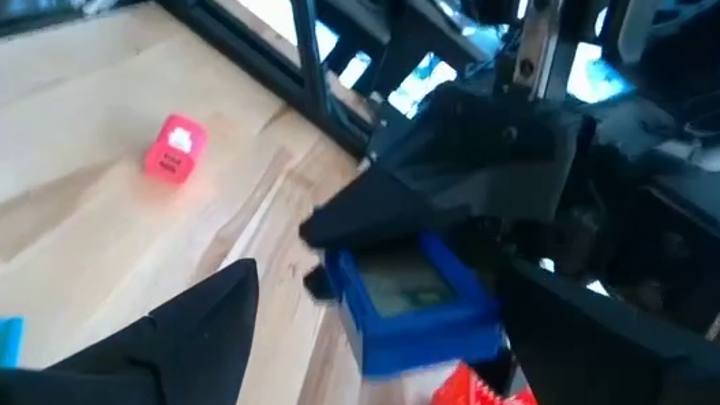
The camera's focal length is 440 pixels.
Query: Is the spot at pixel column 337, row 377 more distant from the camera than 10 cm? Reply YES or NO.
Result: YES
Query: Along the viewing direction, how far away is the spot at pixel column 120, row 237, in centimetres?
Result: 27.6 cm
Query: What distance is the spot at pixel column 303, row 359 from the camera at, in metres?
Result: 0.307 m
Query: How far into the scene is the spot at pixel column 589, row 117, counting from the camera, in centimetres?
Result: 13.9 cm
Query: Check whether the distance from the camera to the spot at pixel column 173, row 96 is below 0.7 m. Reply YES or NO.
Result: YES
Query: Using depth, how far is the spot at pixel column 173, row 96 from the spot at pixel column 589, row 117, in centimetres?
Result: 36.7 cm
